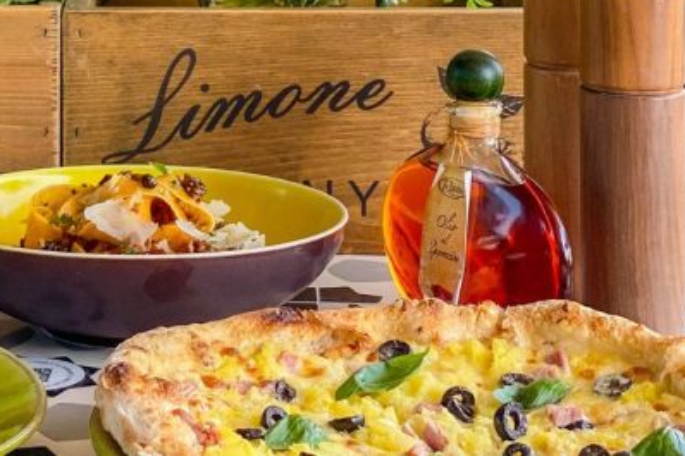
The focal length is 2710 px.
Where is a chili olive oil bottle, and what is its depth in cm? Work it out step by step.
Location: (474, 207)
Edge pixels: (453, 59), (486, 298)
Apparent span = sqrt((486 - 453)**2 + (298 - 59)**2) = 241 px
Actual span ~ 12.7 cm
Depth = focal length * actual span / apparent span = 2710 * 12.7 / 241 = 142.8 cm
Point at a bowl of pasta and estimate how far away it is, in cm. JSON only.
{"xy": [131, 243], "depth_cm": 143.5}
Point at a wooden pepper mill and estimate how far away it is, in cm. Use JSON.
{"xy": [632, 147], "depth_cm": 139.3}
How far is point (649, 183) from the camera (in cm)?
139.7
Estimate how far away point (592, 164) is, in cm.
140.6
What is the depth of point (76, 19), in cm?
160.3
